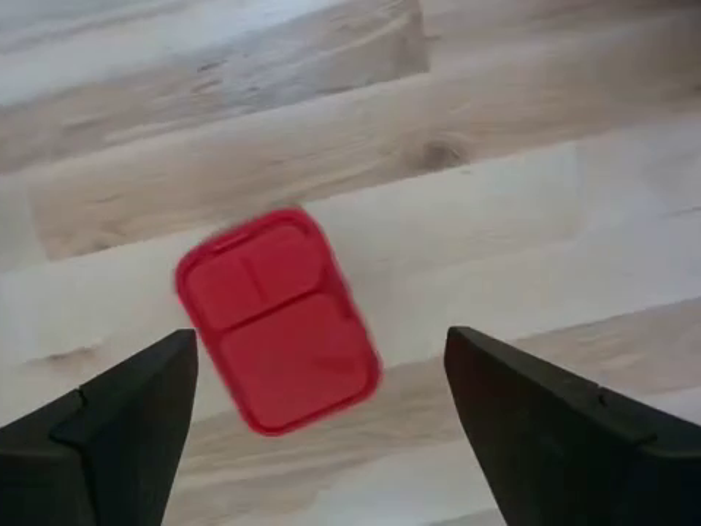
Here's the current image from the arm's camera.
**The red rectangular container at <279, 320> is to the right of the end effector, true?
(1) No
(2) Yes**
(1) No

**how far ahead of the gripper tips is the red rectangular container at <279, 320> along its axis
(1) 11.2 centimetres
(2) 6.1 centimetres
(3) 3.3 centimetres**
(3) 3.3 centimetres

